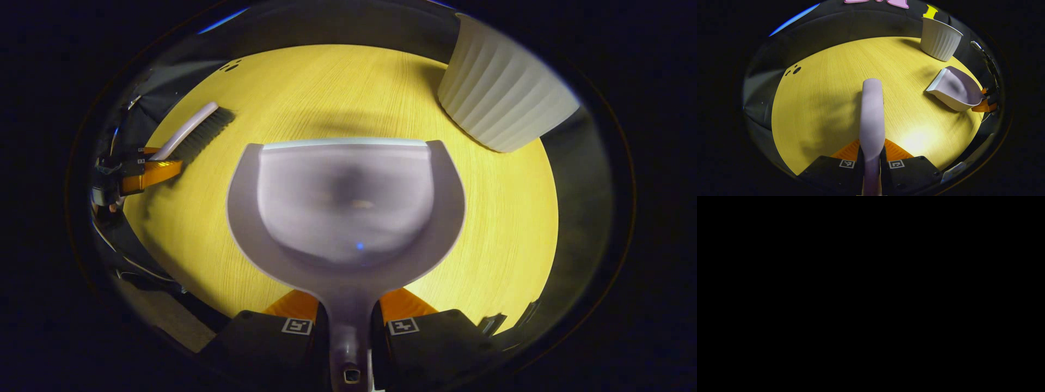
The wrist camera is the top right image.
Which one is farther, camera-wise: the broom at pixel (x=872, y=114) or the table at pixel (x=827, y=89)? table
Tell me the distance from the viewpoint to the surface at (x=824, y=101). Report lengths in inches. 8
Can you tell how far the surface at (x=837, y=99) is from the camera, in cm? 19
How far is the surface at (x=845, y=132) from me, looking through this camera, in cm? 15
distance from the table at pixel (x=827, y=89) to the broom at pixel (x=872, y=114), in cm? 16
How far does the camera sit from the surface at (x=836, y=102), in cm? 19
